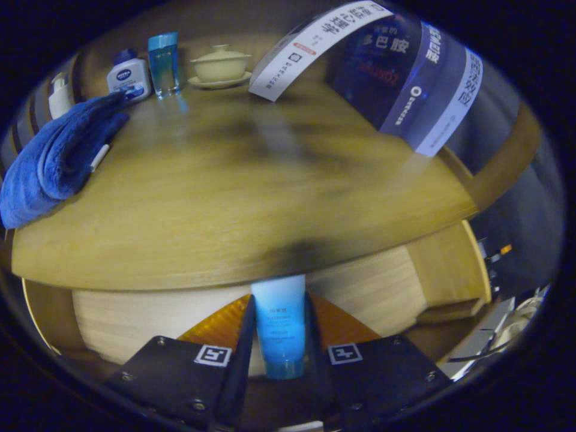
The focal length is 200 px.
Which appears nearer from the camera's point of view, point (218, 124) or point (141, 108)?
point (218, 124)

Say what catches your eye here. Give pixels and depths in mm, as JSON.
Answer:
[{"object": "countertop", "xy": [229, 197], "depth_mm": 103}]

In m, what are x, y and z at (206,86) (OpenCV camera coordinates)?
(-0.103, -0.194, 0.182)

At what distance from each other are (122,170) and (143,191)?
4.2cm

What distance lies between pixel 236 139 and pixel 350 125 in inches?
4.53

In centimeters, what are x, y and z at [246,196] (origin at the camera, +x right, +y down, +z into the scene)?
(-2.3, -1.2, 10.5)

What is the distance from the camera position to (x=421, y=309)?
0.188m

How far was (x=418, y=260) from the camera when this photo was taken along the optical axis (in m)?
0.207

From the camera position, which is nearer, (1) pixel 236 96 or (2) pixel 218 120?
(2) pixel 218 120

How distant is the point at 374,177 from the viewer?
0.130m

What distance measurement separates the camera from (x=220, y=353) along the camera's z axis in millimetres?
57

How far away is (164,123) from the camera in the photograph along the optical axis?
0.144 m

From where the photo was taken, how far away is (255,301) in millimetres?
129

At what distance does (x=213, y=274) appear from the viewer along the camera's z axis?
8.0 cm

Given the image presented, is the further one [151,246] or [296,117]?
[296,117]

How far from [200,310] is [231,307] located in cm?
7.9

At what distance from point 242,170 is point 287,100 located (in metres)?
0.144

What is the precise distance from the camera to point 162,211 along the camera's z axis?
0.092m
